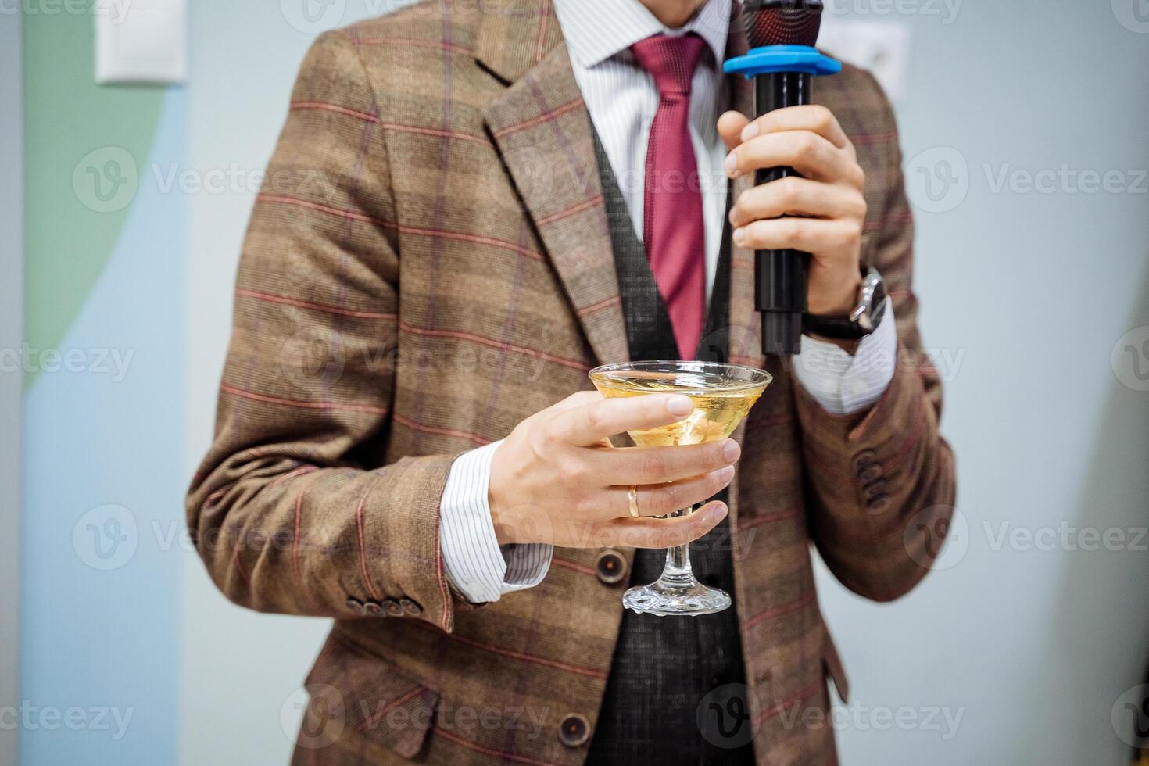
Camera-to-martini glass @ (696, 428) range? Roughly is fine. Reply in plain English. About 0.84 meters.
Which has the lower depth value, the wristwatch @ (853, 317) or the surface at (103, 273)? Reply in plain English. I'd say the wristwatch @ (853, 317).
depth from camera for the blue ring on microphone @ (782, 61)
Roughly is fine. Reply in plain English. Somewhere near 0.88 meters.
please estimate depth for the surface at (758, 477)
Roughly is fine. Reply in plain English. Somewhere near 1.10 meters.
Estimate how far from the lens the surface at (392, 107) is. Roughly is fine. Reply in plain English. 1.04 meters, roughly.
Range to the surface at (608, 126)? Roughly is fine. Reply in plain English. About 1.09 meters.
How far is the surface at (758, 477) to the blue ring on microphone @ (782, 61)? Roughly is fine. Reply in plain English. Roughly 0.35 meters.
